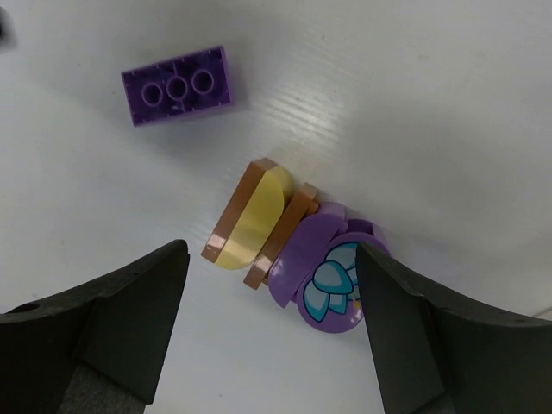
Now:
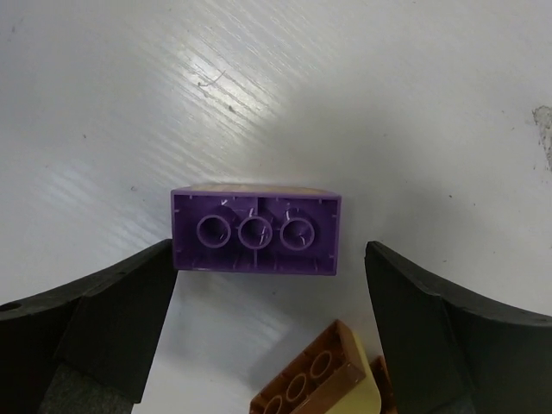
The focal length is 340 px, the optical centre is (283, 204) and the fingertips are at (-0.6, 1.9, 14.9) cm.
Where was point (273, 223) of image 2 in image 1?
[187, 79]
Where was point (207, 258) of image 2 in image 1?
[152, 114]
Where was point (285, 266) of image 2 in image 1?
[199, 106]
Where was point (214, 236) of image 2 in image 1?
[154, 99]
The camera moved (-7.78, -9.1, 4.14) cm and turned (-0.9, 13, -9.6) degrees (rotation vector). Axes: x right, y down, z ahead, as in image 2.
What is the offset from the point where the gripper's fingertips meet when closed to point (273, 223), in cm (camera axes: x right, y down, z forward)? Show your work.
Same point in image 1: (187, 79)
Lens distortion: small
Corrected for the turn = (187, 79) rotated by (0.9, -13, 9.6) degrees = (122, 39)
Shift in y = 39 - 223 = -184 px
Pixels from centre = 39 - 204 = -165 px
Depth = (focal length · move down - pixels from centre · move ahead) / shift = (340 · (-9.1) - (-165) · 4.14) / (-184) = (-3094 - (-683.1)) / (-184) = -2410.9 / (-184) = 13.1 cm
Right of the camera = (x - centre x) · depth / focal length = (273 - 283) · 13.1 / 340 = -0.4 cm
Down from the camera = (y - centre y) · depth / focal length = (223 - 204) · 13.1 / 340 = 0.7 cm
From the fingertips = (right, down, depth) - fingertips = (-0.4, 0.7, 13.1) - (-0.6, 1.9, 14.9) = (0.2, -1.2, -1.8) cm
Would the fingertips close on that exact spot? no
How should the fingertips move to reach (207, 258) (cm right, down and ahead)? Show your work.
Same point in image 1: (152, 114)
Lens distortion: small
Corrected for the turn = (152, 114) rotated by (0.9, -13, 9.6) degrees = (73, 67)
Shift in y = 67 - 258 = -191 px
Pixels from centre = 67 - 204 = -137 px
Depth = (focal length · move down - pixels from centre · move ahead) / shift = (340 · (-9.1) - (-137) · 4.14) / (-191) = (-3094 - (-567.18)) / (-191) = -2526.82 / (-191) = 13.2 cm
Right of the camera = (x - centre x) · depth / focal length = (207 - 283) · 13.2 / 340 = -3.0 cm
Down from the camera = (y - centre y) · depth / focal length = (258 - 204) · 13.2 / 340 = 2.1 cm
From the fingertips = (right, down, depth) - fingertips = (-3.0, 2.1, 13.2) - (-0.6, 1.9, 14.9) = (-2.4, 0.2, -1.7) cm
Would the fingertips close on that exact spot? maybe
